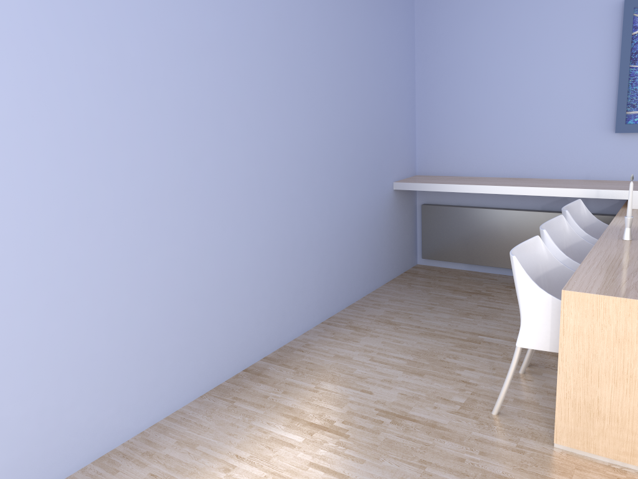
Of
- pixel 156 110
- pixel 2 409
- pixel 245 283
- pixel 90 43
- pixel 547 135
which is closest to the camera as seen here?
pixel 2 409

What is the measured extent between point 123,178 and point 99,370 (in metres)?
0.86

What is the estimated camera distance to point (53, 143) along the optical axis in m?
2.19

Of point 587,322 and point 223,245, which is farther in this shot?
point 223,245

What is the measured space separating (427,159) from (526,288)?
103 inches

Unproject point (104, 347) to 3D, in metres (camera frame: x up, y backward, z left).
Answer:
(-0.48, -2.47, 0.96)

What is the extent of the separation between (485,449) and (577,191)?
2200mm

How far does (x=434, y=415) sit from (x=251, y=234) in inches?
55.3

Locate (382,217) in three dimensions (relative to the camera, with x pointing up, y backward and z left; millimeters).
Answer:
(177, -4545, -520)

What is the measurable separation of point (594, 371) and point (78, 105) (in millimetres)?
2359

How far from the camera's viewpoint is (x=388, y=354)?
3.37m

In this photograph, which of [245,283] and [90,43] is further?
[245,283]

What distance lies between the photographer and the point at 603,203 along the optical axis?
4202 mm

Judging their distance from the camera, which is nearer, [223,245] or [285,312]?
[223,245]

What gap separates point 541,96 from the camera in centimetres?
428

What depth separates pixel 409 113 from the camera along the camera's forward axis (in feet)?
15.7

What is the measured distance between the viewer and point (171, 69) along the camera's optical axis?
2638mm

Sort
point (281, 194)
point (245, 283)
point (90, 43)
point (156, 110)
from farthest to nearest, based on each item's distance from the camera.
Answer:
point (281, 194), point (245, 283), point (156, 110), point (90, 43)

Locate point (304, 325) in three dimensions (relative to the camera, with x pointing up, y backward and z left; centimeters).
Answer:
(-59, -375, 10)

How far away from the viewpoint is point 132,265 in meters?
2.55

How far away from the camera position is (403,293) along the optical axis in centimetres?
444

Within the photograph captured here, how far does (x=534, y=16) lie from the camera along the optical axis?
13.7 feet

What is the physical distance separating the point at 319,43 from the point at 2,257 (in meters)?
2.37
